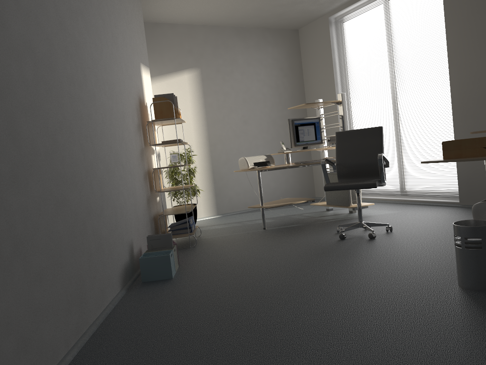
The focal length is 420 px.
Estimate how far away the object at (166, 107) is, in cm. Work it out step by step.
Endpoints: (153, 111), (180, 112)
Actual span ~ 28.9 cm
Span in the image = sqrt((180 - 153)**2 + (112 - 111)**2) = 27 px
Distance = focal length * actual span / span in the image = 420 * 28.9 / 27 = 449.6 cm
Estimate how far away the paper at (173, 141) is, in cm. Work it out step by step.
Endpoints: (161, 142), (183, 140)
Actual span ~ 25.2 cm
Span in the image = sqrt((183 - 161)**2 + (142 - 140)**2) = 22 px
Distance = focal length * actual span / span in the image = 420 * 25.2 / 22 = 481.1 cm
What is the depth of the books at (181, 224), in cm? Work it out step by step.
Endpoints: (169, 230), (194, 221)
Actual span ~ 30.5 cm
Span in the image = sqrt((194 - 169)**2 + (230 - 221)**2) = 27 px
Distance = focal length * actual span / span in the image = 420 * 30.5 / 27 = 474.4 cm
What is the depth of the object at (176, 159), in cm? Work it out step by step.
Endpoints: (169, 159), (182, 159)
Actual span ~ 14.7 cm
Span in the image = 182 - 169 = 13 px
Distance = focal length * actual span / span in the image = 420 * 14.7 / 13 = 474.9 cm
